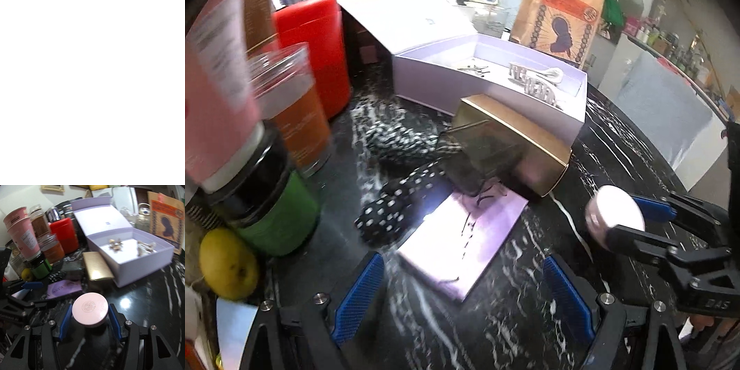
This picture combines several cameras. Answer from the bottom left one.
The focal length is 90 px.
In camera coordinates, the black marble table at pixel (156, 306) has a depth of 13 cm.
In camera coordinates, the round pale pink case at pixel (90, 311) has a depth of 10 cm.
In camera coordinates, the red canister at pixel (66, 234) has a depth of 31 cm.
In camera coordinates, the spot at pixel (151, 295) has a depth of 15 cm.
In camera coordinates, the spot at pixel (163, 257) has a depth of 17 cm.
